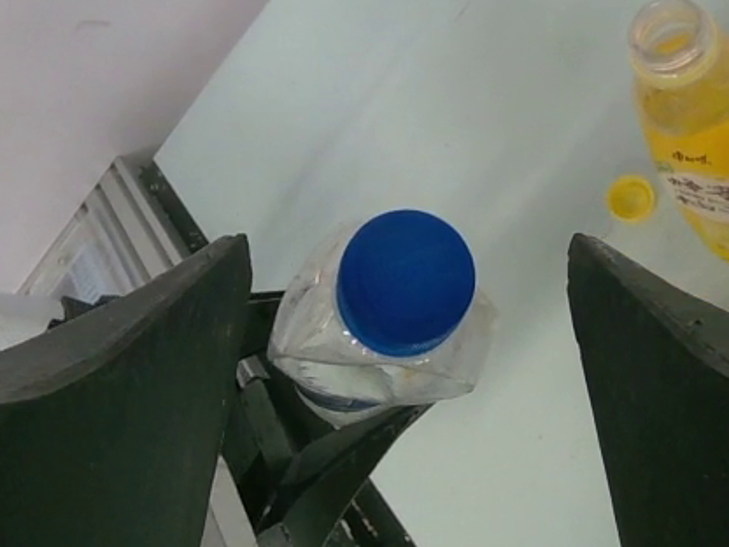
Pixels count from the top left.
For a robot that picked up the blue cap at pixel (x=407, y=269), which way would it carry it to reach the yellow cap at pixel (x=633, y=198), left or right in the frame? Right.
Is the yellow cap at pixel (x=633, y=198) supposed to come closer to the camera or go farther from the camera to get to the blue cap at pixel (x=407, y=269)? Closer.
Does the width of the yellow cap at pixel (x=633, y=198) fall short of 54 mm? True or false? True.
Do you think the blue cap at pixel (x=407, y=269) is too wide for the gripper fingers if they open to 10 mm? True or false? True.
